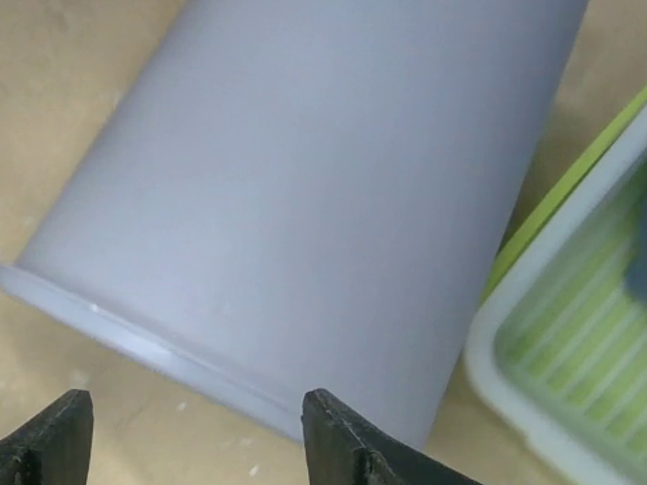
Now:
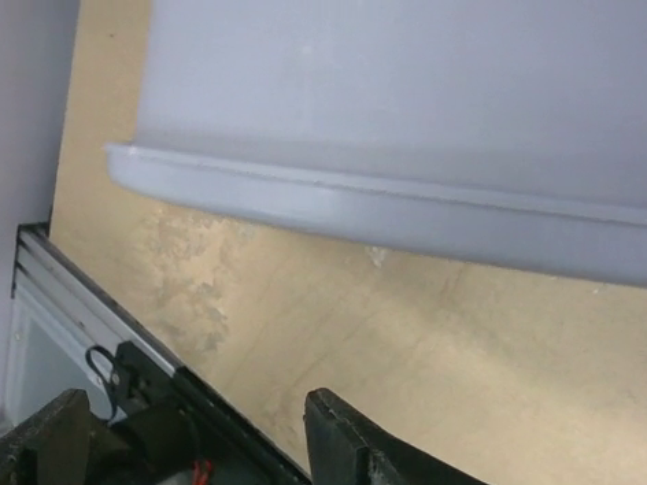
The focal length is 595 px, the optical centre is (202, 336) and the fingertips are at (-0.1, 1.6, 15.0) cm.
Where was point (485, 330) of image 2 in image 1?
[138, 460]
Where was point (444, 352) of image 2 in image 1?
[105, 471]
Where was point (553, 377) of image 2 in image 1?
out of view
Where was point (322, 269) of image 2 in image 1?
[26, 382]
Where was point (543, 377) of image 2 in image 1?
out of view
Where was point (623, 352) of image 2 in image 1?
out of view
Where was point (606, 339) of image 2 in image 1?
[211, 482]
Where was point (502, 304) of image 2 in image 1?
[154, 444]
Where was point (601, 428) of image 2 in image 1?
out of view
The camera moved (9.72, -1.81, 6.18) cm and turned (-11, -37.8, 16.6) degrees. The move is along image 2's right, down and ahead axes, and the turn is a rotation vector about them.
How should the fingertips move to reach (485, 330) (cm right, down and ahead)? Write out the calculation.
Same point in image 1: (138, 460)
Lens distortion: small
With the camera's turn undone = (138, 460) rotated by (11, 37.8, -16.6) degrees = (590, 303)
Shift in x = 590 - 485 = 105 px
Pixels from centre = 590 - 202 = 388 px
Depth = (focal length * move right - pixels from centre * move ahead) / shift = (595 * 9.72 - 388 * 6.18) / 105 = (5783.4 - 2397.84) / 105 = 3385.56 / 105 = 32.2 cm
Right of the camera ~ 15.5 cm
Down from the camera ~ -0.3 cm
Offset = (right, down, depth) - fingertips = (15.5, -0.3, 32.2) - (-0.1, 1.6, 15.0) = (15.6, -1.9, 17.2) cm
Between the fingers? no
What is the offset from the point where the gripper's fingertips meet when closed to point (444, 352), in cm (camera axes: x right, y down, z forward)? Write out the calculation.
Same point in image 1: (105, 471)
Lens distortion: small
With the camera's turn undone = (105, 471) rotated by (11, 37.8, -16.6) degrees = (550, 323)
Shift in x = 550 - 444 = 106 px
Pixels from centre = 550 - 202 = 348 px
Depth = (focal length * move right - pixels from centre * move ahead) / shift = (595 * 9.72 - 348 * 6.18) / 106 = (5783.4 - 2150.64) / 106 = 3632.76 / 106 = 34.3 cm
Right of the camera = (x - centre x) * depth / focal length = (444 - 202) * 34.3 / 595 = 14.0 cm
Down from the camera = (y - centre y) * depth / focal length = (352 - 336) * 34.3 / 595 = 0.9 cm
Offset = (right, down, depth) - fingertips = (14.0, 0.9, 34.3) - (-0.1, 1.6, 15.0) = (14.1, -0.7, 19.3) cm
Between the fingers? no
